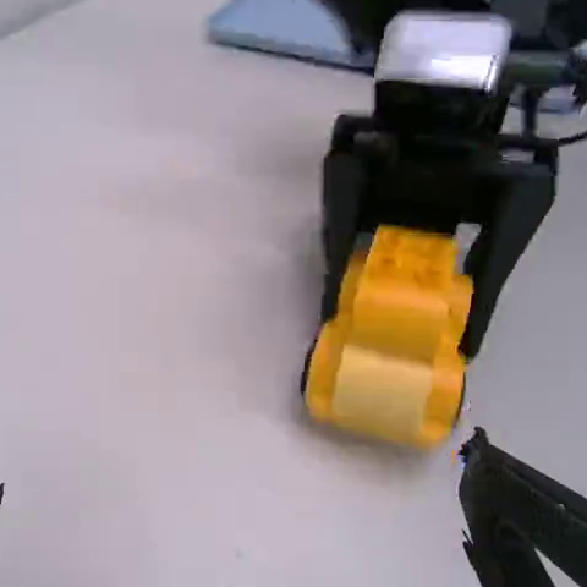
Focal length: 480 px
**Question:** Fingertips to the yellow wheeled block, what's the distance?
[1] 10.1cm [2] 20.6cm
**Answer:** 1

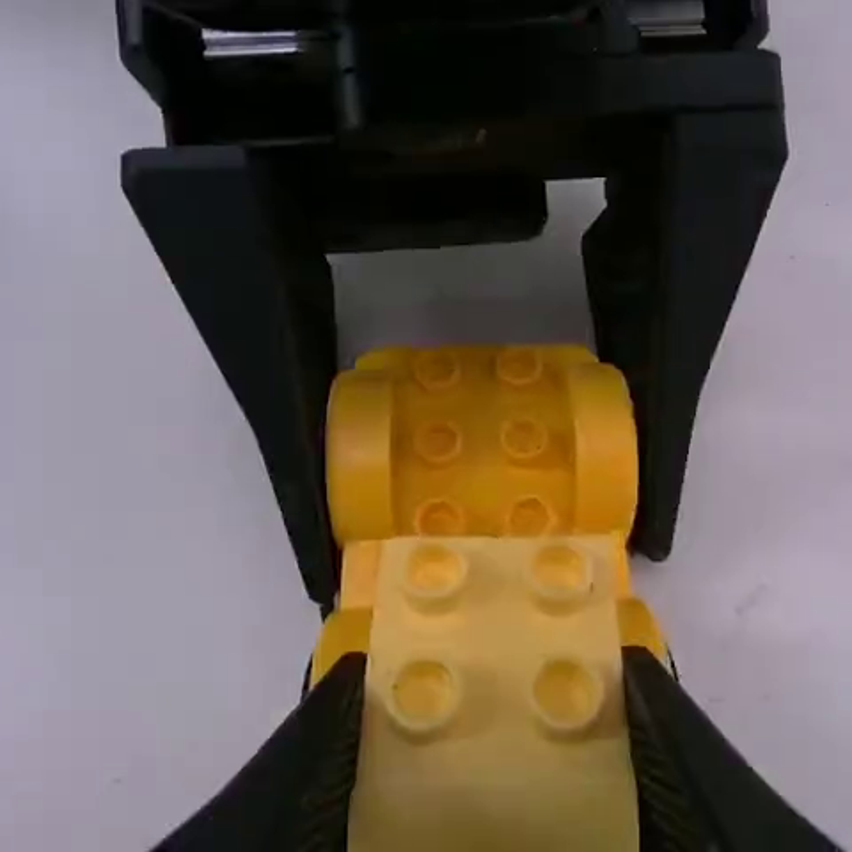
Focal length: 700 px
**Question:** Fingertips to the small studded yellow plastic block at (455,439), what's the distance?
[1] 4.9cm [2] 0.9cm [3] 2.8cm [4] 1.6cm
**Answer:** 1

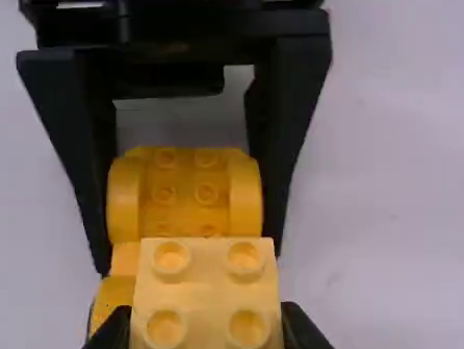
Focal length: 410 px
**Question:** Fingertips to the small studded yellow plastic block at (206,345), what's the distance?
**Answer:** 1.4cm

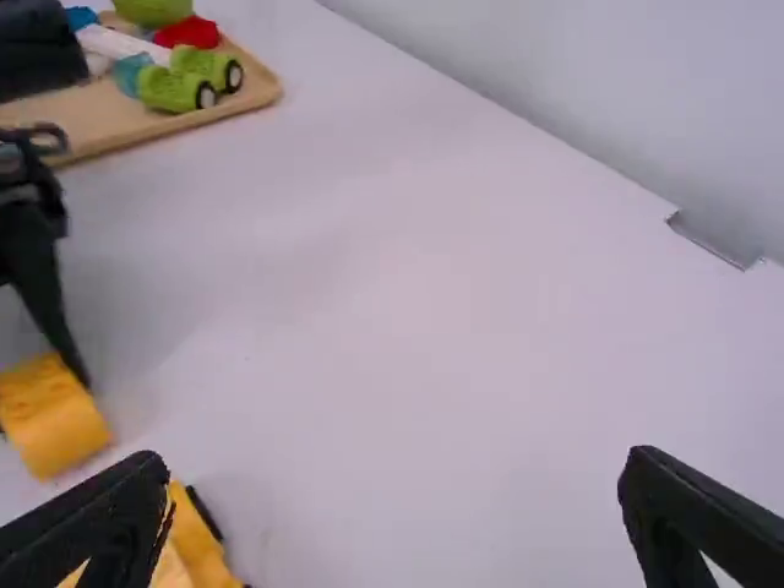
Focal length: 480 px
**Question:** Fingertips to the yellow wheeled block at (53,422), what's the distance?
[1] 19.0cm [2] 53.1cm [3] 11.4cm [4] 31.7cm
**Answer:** 1

